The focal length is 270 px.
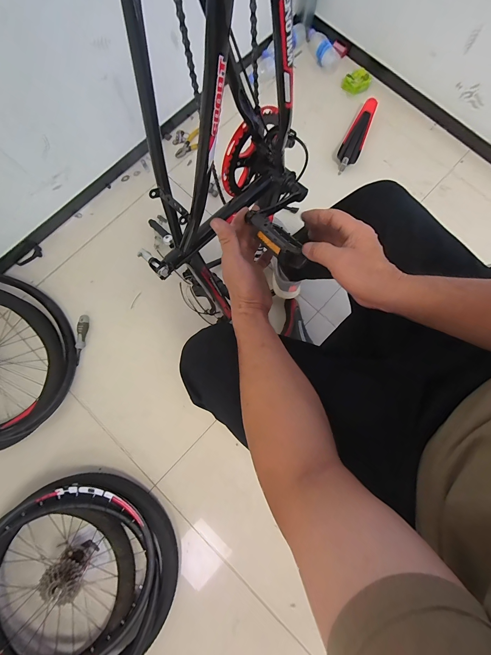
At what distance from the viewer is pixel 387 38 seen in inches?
40.98

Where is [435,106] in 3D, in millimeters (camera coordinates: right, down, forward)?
(754, -878, 1075)

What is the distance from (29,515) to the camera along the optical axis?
2.446ft

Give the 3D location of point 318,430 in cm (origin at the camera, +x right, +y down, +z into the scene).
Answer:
(7.7, 10.9, 28.7)

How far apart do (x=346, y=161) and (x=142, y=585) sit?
1605 millimetres

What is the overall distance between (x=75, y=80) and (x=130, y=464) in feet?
3.702

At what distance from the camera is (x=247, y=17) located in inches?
13.92

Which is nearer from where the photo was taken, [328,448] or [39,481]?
[328,448]

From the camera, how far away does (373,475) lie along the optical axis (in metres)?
0.325

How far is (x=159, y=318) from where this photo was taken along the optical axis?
0.969 meters

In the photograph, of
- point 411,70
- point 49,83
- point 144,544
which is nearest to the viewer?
point 49,83

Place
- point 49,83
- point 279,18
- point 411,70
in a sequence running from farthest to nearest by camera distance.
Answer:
point 411,70 → point 49,83 → point 279,18

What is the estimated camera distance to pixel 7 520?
73.7cm

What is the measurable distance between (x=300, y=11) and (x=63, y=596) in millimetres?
2142

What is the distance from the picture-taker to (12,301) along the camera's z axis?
0.865 m

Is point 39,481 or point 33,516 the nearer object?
point 33,516

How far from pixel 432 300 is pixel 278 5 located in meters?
0.312

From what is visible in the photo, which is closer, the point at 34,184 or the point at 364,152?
the point at 34,184

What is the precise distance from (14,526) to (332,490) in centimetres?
93.9

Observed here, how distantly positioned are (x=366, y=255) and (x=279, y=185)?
0.279m

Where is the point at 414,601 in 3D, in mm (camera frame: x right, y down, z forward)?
(94, 152, 150)

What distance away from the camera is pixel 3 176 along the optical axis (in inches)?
30.88

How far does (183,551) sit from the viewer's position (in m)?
0.843
